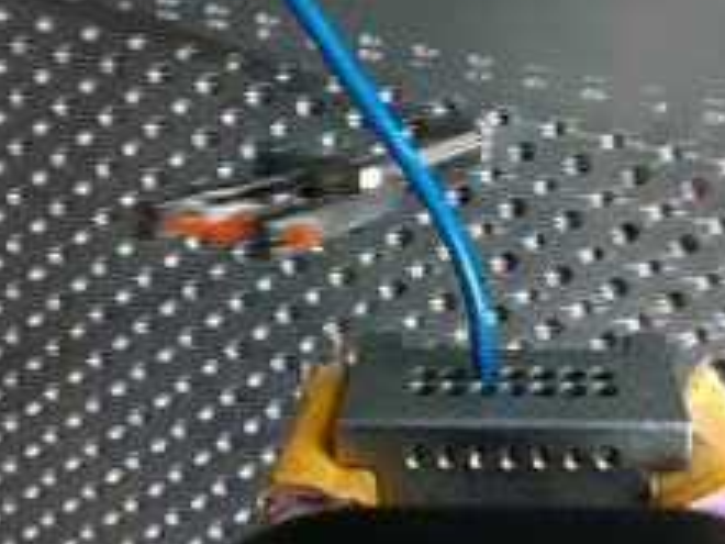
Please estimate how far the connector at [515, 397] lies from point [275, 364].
Straight line: 28.2 cm.
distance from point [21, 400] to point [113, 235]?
Around 9.2 cm, point to point.
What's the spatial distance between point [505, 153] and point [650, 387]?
Looks like 22.8 cm.
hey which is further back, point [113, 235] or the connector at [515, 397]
The more distant is point [113, 235].
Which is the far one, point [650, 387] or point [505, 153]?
Point [505, 153], it's more distant.
